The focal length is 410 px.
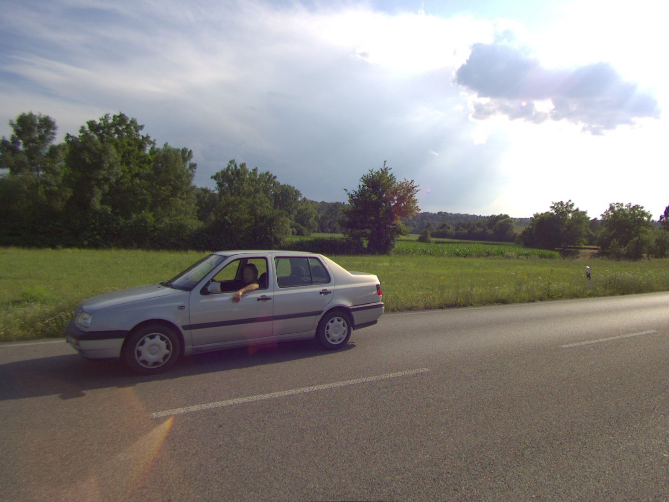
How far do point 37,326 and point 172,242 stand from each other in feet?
106

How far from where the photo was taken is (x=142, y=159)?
5718 centimetres

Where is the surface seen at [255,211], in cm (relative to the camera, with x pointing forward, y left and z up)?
(3979, 750, 367)

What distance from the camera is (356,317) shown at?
621 centimetres

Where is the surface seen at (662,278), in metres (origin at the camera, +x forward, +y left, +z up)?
(18.57, -15.41, -1.23)

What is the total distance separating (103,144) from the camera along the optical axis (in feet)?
123

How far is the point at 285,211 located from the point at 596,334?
34.6m

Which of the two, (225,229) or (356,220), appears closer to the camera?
(225,229)

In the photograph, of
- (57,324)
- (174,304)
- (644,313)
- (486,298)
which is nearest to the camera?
(174,304)

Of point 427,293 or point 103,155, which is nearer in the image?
point 427,293

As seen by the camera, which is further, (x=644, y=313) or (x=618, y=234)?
(x=618, y=234)

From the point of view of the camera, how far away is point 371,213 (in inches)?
1763

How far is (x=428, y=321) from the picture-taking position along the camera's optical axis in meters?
8.33

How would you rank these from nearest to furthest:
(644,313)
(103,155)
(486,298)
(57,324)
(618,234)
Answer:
1. (57,324)
2. (644,313)
3. (486,298)
4. (103,155)
5. (618,234)

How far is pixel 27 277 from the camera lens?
12558mm

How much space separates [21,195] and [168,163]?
39.1ft

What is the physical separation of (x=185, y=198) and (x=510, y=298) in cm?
3803

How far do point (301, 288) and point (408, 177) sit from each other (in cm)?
3878

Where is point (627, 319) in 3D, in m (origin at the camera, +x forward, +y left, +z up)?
(8.95, -6.62, -1.49)

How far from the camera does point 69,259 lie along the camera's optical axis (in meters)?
19.3

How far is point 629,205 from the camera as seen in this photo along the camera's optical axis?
6904cm

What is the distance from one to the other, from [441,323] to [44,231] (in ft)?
123

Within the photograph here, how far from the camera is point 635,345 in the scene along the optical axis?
6.48m
